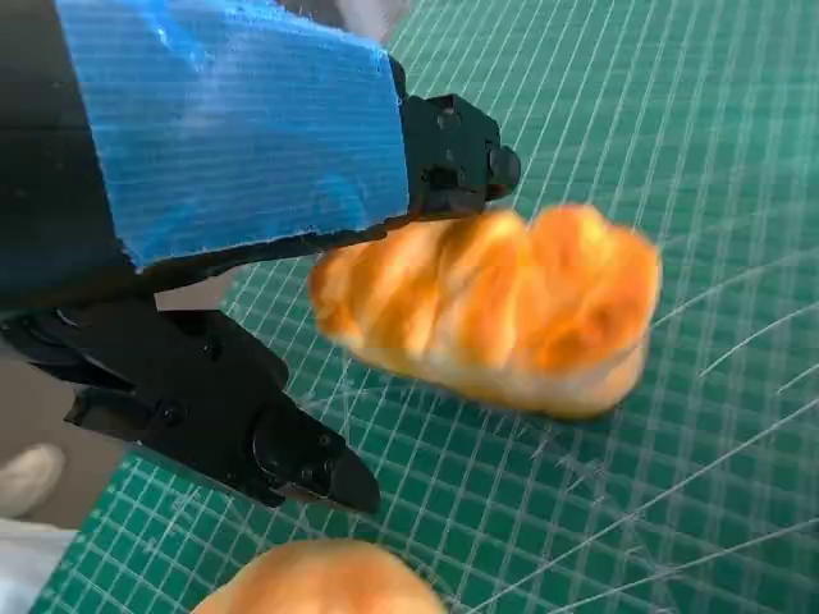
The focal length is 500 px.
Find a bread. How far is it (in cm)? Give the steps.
Position in the image: (493, 307)
Edge pixels: (461, 393), (500, 210)
Size in the image = sqrt((500 - 461)^2 + (393 - 210)^2) = 187 px
Physical size: about 5.1 cm
Depth = focal length * physical size / size in the image = 500 * 5.1 / 187 = 13.6 cm
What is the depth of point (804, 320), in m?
0.147
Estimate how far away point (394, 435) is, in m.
0.171
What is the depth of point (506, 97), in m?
0.240
